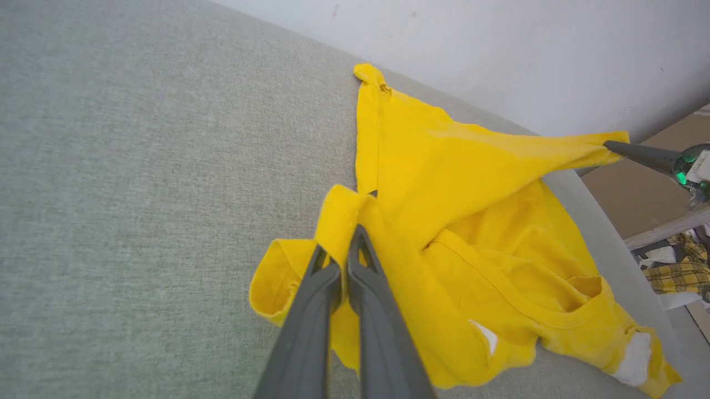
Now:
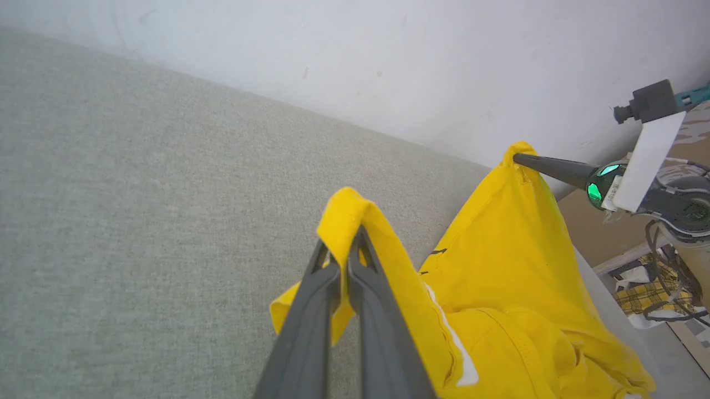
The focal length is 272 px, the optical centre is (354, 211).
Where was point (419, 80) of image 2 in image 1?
[456, 24]
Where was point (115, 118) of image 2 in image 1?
[150, 33]
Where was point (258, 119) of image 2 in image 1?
[289, 49]
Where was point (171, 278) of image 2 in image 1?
[209, 181]
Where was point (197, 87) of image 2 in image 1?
[227, 13]
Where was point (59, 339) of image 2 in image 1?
[107, 222]
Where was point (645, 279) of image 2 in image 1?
[672, 260]
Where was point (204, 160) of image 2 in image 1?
[237, 79]
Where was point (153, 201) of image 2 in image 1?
[191, 111]
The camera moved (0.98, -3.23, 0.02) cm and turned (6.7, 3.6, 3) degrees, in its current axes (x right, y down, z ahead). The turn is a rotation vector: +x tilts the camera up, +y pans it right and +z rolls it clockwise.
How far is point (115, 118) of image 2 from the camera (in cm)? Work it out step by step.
Same point in image 1: (150, 33)
Lens distortion: too large to triangulate
Depth by eye ≈ 20.1 cm
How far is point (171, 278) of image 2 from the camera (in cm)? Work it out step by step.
Same point in image 1: (209, 181)
Lens distortion: small
Without the rotation = (209, 181) rotated by (-6.7, -3.6, -3) degrees = (186, 221)
Disparity in y = 221 − 278 = -57 px
Pixels from centre = 221 − 211 = 10 px
Depth = (focal length × move down − pixels from centre × move ahead) / disparity = (272 × (-3.23) − 10 × 0.02) / (-57) = (-878.56 − 0.2) / (-57) = -878.76 / (-57) = 15.4 cm
